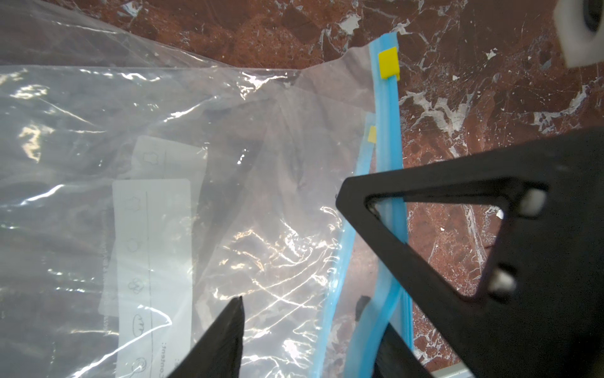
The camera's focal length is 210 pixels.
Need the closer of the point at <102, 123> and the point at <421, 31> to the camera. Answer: the point at <102, 123>
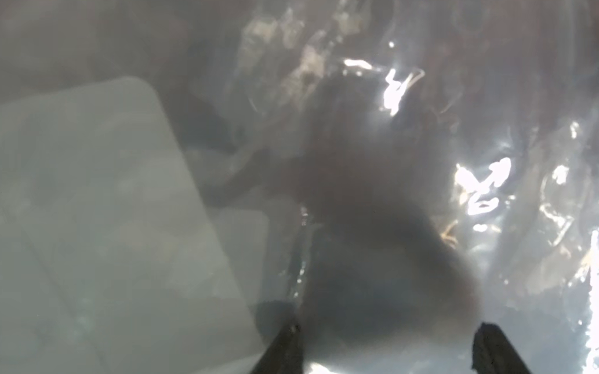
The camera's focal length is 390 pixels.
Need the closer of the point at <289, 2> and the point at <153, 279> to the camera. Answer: the point at <289, 2>
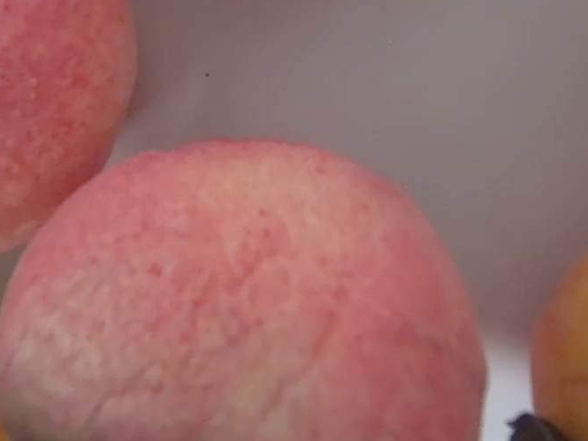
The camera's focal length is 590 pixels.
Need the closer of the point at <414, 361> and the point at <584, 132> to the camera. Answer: the point at <414, 361>
